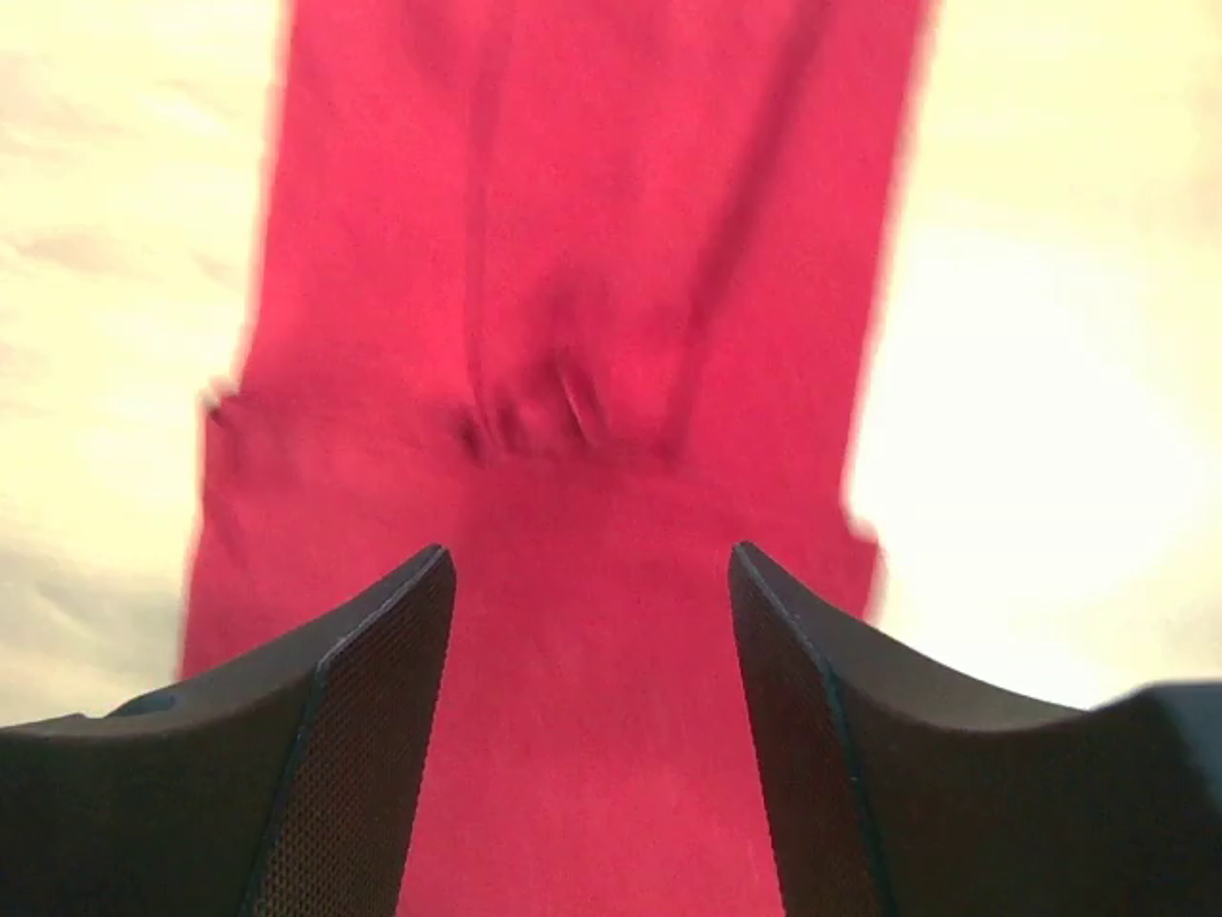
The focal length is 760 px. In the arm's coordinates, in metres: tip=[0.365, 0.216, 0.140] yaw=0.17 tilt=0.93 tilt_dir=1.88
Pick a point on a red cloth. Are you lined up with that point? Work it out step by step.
Red cloth: pixel (569, 258)
Spot straight below the gripper: (663, 533)
Error right in the picture: about -0.032 m
Error up in the picture: about 0.098 m
Picture right, in the arm's axes = (cos(yaw), sin(yaw)) = (cos(0.17), sin(0.17)) = (0.986, 0.169)
Picture up, in the arm's axes = (-sin(yaw), cos(yaw)) = (-0.169, 0.986)
Move = error right * picture right + error up * picture up = -0.032 * (0.986, 0.169) + 0.098 * (-0.169, 0.986) = (-0.048, 0.091) m
New position = tip + move = (0.365, 0.216) + (-0.048, 0.091) = (0.317, 0.307) m
Length of the move = sqrt((-0.048)^2 + 0.091^2) = 0.103 m
Lined up (within 0.02 m)? 0.103 >= 0.02, so no
